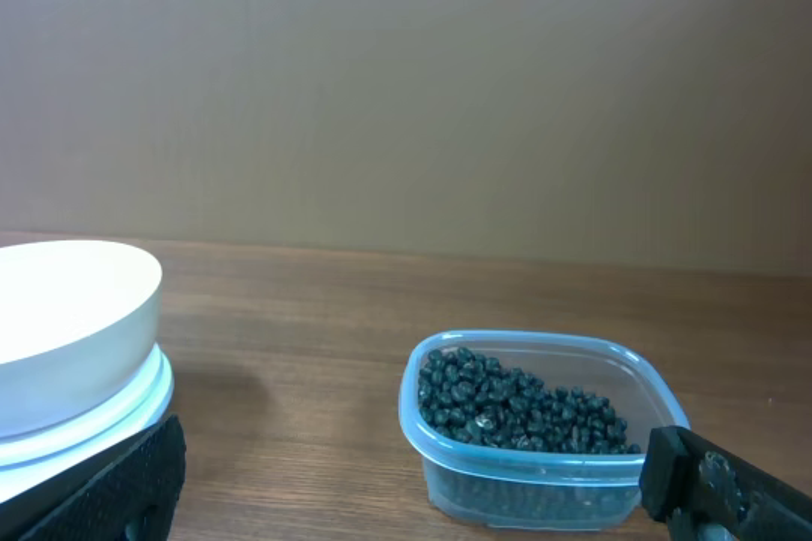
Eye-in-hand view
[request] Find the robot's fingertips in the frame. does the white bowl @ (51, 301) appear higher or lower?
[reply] higher
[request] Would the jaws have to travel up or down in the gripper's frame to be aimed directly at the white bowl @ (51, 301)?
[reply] down
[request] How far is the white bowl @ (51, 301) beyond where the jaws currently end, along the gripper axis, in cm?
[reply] ~25.0 cm
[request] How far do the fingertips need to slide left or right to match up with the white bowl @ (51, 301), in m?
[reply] 0.284 m to the left
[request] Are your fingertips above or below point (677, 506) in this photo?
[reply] above
